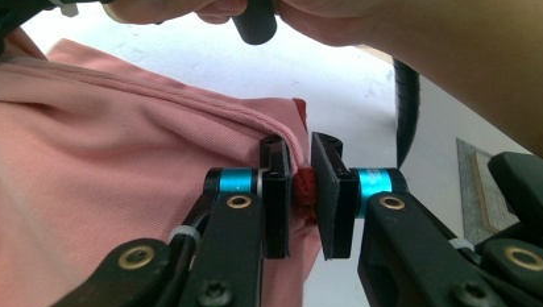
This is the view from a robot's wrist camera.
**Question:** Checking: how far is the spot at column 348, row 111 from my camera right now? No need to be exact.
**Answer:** 0.25 m.

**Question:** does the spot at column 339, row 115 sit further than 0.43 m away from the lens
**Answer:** No.

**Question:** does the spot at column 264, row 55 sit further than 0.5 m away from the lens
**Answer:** No.

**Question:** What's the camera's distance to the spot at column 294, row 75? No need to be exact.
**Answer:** 0.26 m.

